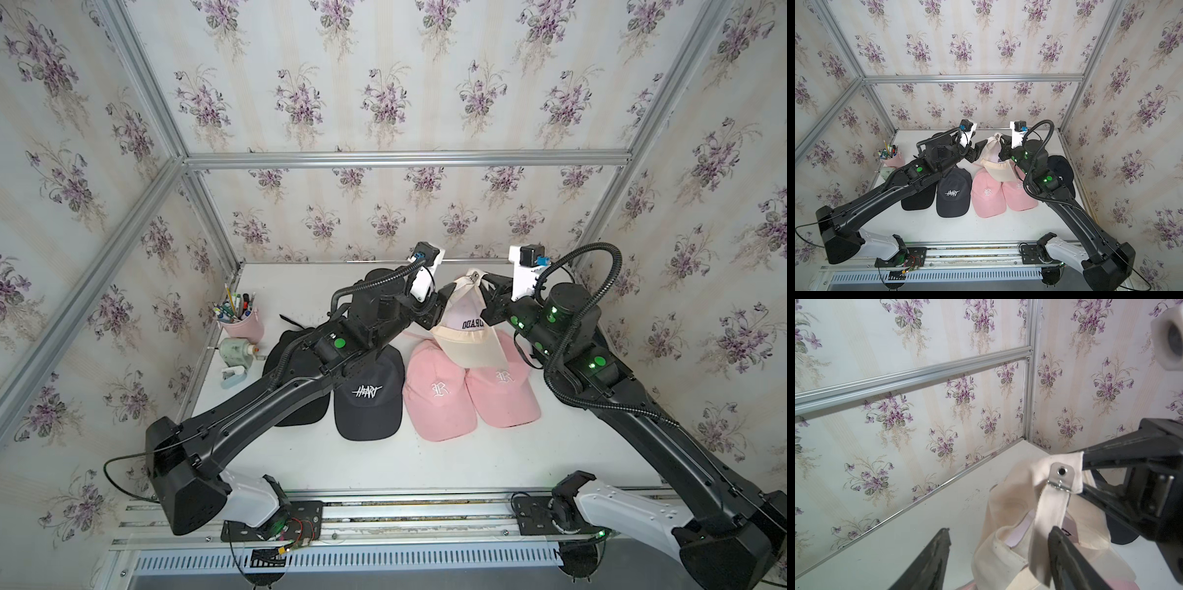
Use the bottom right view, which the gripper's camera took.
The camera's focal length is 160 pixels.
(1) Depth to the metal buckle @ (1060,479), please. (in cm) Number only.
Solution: 11.9
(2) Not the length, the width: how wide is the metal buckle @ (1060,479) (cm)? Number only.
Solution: 1.8
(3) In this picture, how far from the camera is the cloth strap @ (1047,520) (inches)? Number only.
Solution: 4.2
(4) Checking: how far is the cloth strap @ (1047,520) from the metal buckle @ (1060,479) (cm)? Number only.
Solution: 2.9
